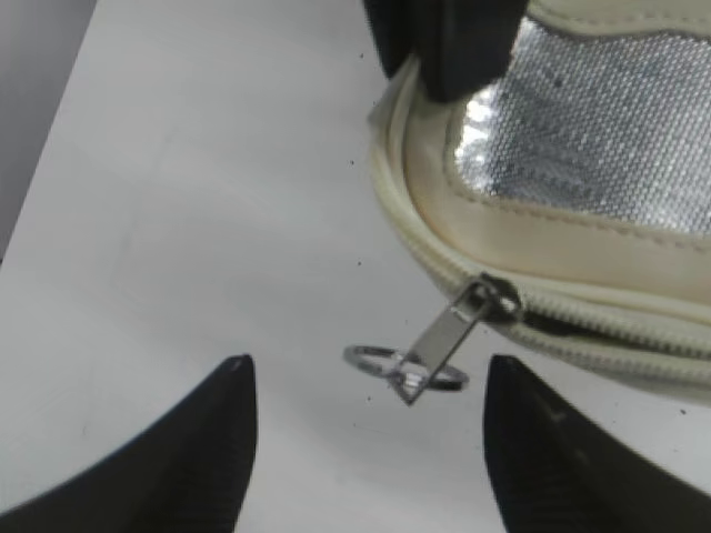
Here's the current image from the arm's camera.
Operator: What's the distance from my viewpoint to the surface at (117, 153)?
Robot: 32.2 centimetres
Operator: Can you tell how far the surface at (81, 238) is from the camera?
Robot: 32.3 centimetres
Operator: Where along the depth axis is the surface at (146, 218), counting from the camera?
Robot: 31.0 centimetres
